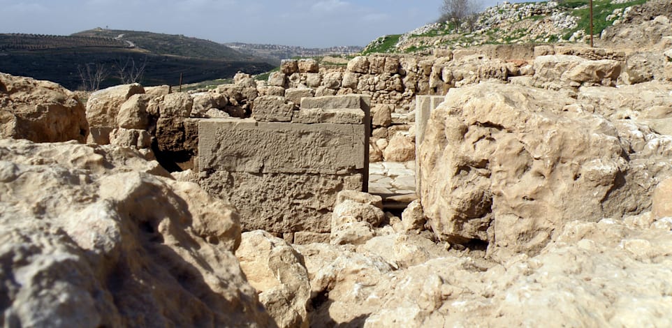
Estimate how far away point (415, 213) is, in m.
4.074
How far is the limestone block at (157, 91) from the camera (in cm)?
675.4
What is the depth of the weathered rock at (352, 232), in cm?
419.1
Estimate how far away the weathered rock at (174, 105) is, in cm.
598.0
